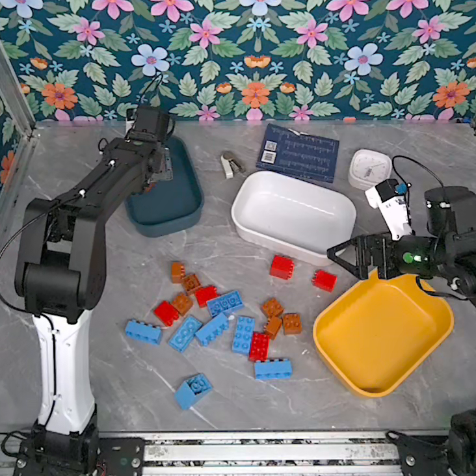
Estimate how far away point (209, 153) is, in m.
1.16
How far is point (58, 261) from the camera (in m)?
0.57
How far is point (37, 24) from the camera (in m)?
1.03
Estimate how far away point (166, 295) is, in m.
0.93
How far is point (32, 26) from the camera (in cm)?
103.9
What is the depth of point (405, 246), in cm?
69.6
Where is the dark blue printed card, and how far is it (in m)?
(292, 154), 1.147 m
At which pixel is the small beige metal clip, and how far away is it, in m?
(227, 159), 1.123 m
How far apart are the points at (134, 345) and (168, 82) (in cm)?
60.9
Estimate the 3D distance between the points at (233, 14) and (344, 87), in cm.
33.8
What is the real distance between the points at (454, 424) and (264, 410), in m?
0.29
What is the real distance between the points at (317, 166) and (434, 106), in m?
0.36
